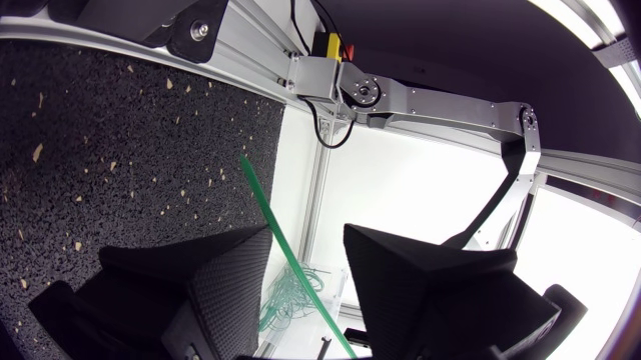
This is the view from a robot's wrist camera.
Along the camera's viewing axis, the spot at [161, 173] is 15cm out.
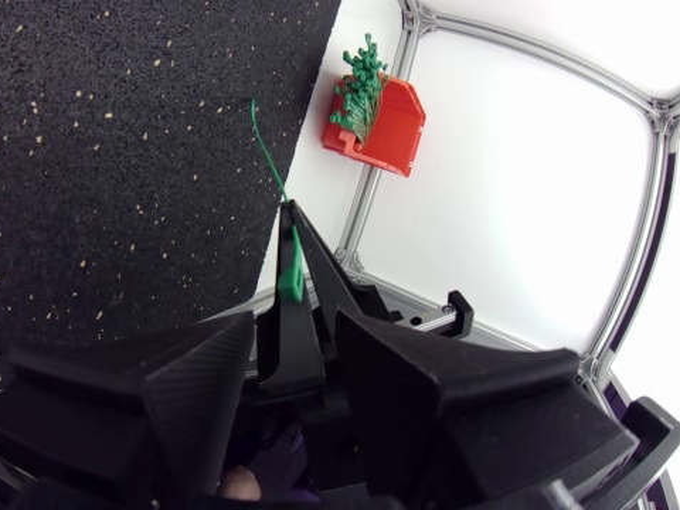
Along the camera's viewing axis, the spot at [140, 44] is 17cm out.
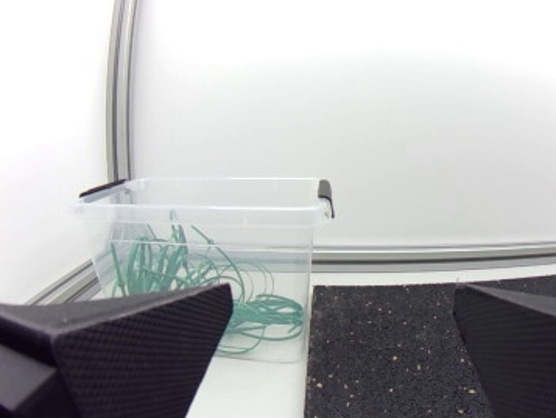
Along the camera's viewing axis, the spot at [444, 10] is 51cm out.
